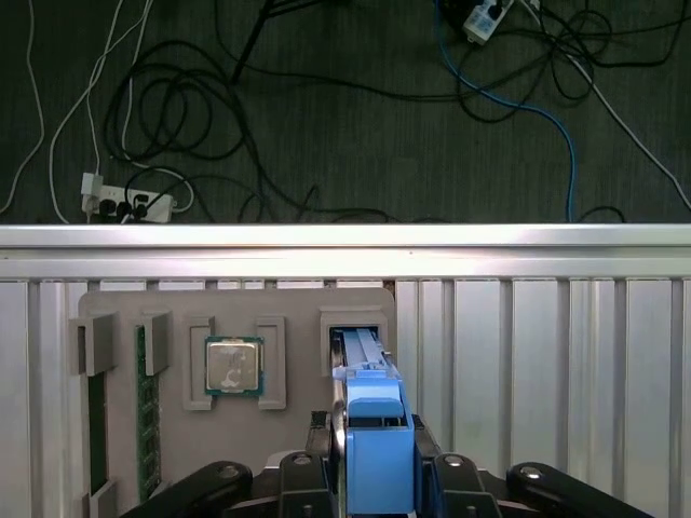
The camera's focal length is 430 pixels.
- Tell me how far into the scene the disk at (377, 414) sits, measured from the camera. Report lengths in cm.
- approximately 13.6 cm
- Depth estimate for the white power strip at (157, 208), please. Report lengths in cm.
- approximately 109.7 cm
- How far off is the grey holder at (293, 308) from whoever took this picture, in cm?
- approximately 28.1 cm
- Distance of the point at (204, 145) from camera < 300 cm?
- yes
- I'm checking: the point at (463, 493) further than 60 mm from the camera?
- yes
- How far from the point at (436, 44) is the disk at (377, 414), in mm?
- approximately 1193 mm
